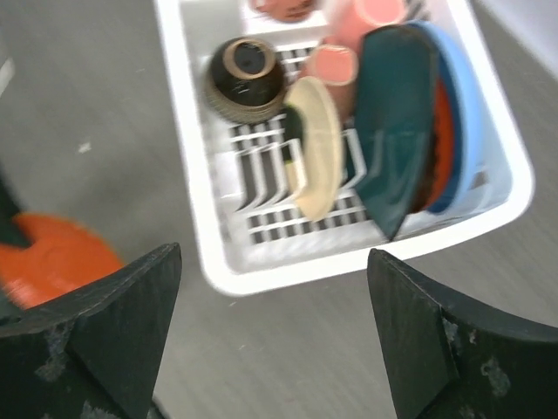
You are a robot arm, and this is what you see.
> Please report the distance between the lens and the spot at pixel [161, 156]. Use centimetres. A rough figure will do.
48cm from the camera.
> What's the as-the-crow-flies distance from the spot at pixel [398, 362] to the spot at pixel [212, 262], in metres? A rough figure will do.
Somewhere around 0.22m.
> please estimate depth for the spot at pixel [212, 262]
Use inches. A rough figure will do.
It's 12in away.
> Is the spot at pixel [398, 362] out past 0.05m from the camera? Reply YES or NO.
YES
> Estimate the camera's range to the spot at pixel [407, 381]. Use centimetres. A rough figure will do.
Its depth is about 10cm.
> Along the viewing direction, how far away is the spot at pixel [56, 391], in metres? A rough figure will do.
The spot at pixel [56, 391] sits about 0.07m away.
